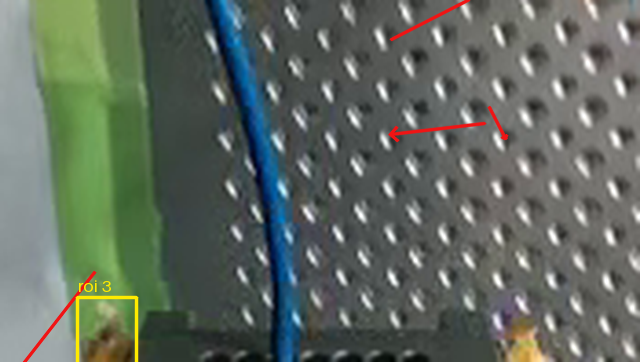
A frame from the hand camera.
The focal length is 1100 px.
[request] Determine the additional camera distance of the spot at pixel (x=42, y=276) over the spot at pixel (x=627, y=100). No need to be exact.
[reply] ~3 inches
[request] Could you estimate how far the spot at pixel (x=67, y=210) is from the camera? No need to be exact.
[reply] ~17 inches
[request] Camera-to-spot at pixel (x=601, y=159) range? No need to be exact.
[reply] ~16 inches
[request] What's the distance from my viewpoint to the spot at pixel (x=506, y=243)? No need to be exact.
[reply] ~16 inches
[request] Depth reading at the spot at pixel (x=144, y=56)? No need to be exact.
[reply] ~16 inches
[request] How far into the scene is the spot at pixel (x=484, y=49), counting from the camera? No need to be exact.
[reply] ~15 inches
